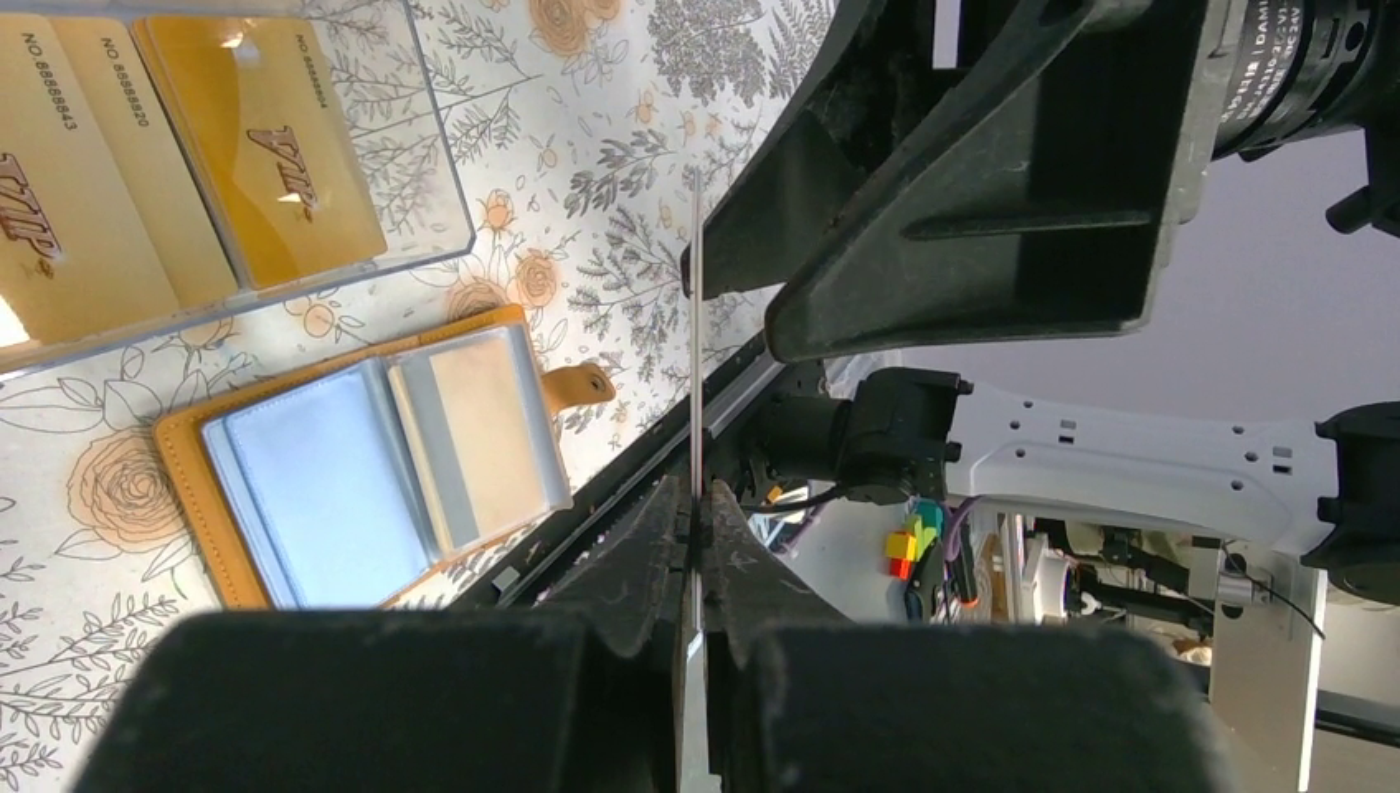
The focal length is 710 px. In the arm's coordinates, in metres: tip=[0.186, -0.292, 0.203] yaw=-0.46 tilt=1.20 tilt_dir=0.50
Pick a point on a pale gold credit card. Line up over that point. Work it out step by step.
Pale gold credit card: pixel (99, 45)
Where the gripper would land: (272, 453)
Gap right in the image ≈ -0.050 m
Gap up in the image ≈ 0.124 m
Image right, in the arm's axes = (cos(yaw), sin(yaw)) = (cos(-0.46), sin(-0.46)) = (0.896, -0.444)
Image up, in the arm's axes = (-sin(yaw), cos(yaw)) = (0.444, 0.896)
Move = gap right × image right + gap up × image up = -0.050 × (0.896, -0.444) + 0.124 × (0.444, 0.896) = (0.010, 0.133) m
Target = tip + move = (0.186, -0.292) + (0.010, 0.133) = (0.196, -0.159) m
Distance to move = √(0.010² + 0.133²) = 0.133 m
Lined up before moving (within 0.02 m)? 0.133 ≥ 0.02, so no
